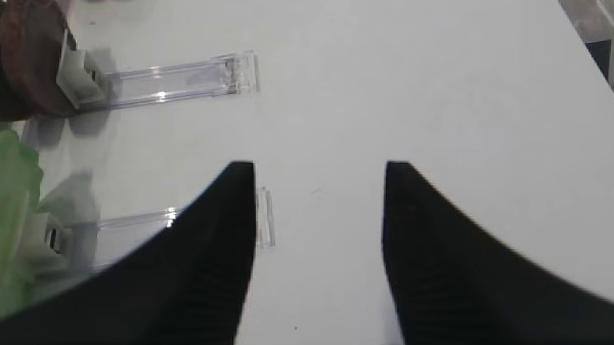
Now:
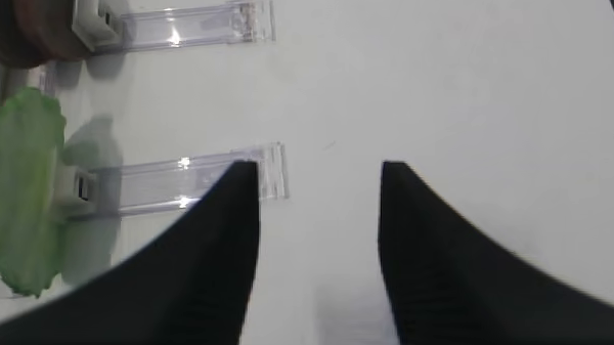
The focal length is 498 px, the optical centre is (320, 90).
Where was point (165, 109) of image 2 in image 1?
[147, 161]
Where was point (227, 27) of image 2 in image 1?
[213, 81]
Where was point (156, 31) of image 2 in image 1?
[141, 87]
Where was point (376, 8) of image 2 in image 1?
[358, 58]
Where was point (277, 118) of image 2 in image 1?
[263, 165]
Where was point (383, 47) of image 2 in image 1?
[367, 93]
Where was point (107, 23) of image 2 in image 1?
[93, 79]
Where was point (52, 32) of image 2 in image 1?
[36, 81]
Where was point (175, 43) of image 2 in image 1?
[160, 98]
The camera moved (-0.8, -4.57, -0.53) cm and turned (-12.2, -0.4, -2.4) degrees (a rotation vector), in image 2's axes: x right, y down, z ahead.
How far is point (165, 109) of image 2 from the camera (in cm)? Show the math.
In image 1: (147, 161)
Lens distortion: small
Without the rotation = (147, 161) rotated by (12.2, 0.4, 2.4) degrees = (151, 47)
Disparity in y = 47 - 109 = -62 px
Pixels from centre = 47 - 90 = -43 px
Depth = (focal length * move down - pixels from centre * move ahead) / disparity = (498 * (-4.57) - (-43) * (-0.53)) / (-62) = (-2275.86 - 22.79) / (-62) = -2298.65 / (-62) = 37.1 cm
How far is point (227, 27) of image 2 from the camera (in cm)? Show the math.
In image 1: (213, 81)
Lens distortion: small
Without the rotation = (213, 81) rotated by (12.2, 0.4, 2.4) degrees = (216, -32)
Disparity in y = -32 - 27 = -59 px
Pixels from centre = -32 - 90 = -122 px
Depth = (focal length * move down - pixels from centre * move ahead) / disparity = (498 * (-4.57) - (-122) * (-0.53)) / (-59) = (-2275.86 - 64.66) / (-59) = -2340.52 / (-59) = 39.7 cm
